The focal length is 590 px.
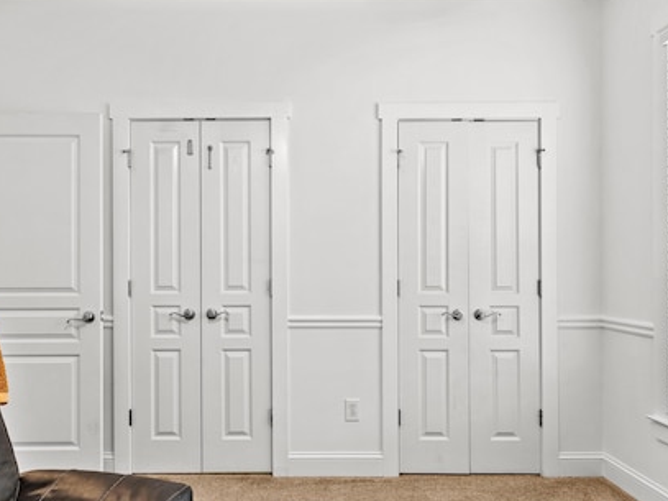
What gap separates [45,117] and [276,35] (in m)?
1.44

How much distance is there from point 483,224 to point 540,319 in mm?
666

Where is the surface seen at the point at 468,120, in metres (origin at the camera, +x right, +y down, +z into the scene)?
(0.80, -0.77, 3.62)

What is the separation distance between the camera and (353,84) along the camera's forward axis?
141 inches

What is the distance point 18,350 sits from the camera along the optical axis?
329cm

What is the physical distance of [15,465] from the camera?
1664 millimetres

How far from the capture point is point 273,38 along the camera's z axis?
357 centimetres

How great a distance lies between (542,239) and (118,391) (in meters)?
2.69

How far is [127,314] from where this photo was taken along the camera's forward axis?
342cm

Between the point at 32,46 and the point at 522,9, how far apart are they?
2.95m

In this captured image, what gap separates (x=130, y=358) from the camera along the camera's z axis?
3414 mm

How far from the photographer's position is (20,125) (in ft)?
10.8

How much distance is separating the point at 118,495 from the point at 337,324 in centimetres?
211

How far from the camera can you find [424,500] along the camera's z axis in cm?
310

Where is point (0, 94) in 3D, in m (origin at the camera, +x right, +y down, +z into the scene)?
(-2.00, -0.94, 3.44)

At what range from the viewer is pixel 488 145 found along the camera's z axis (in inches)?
143

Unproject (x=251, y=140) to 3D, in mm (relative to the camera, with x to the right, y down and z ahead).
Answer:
(-497, -658, 3534)

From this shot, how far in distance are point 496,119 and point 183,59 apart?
1.91m
